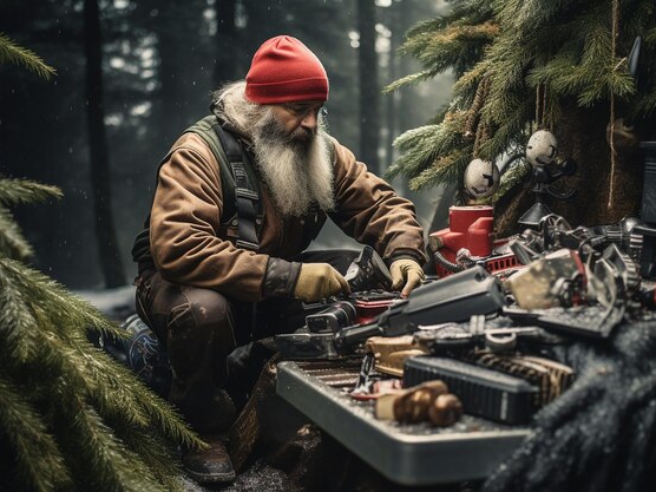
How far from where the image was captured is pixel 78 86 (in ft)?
27.3

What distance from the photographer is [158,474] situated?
2.99m

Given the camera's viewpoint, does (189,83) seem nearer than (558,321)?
No

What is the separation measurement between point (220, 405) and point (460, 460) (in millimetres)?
1736

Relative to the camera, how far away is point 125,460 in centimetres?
260

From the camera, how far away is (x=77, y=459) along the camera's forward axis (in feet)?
8.33

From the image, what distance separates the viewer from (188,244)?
11.2 ft

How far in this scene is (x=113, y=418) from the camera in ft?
9.56

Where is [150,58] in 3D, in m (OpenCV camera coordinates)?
(-1.94, -2.05, 9.02)

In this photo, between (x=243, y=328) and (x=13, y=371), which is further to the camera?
(x=243, y=328)

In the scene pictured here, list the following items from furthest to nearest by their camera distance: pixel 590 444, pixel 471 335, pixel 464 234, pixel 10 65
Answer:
1. pixel 10 65
2. pixel 464 234
3. pixel 471 335
4. pixel 590 444

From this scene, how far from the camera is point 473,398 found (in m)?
2.28

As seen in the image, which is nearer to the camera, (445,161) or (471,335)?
(471,335)

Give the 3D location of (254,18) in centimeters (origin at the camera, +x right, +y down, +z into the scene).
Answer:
(-81, -250, 904)

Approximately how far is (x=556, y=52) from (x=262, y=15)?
5.52 meters

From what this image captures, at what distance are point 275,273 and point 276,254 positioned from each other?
0.62m

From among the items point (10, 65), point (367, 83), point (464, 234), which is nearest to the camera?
point (464, 234)

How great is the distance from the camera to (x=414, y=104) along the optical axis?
2067cm

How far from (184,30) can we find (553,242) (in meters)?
6.39

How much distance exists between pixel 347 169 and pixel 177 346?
1390 millimetres

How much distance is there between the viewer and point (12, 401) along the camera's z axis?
2.26 meters

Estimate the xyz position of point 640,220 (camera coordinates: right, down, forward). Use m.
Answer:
(1.36, -0.11, 3.58)

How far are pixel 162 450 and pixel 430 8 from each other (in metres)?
15.7
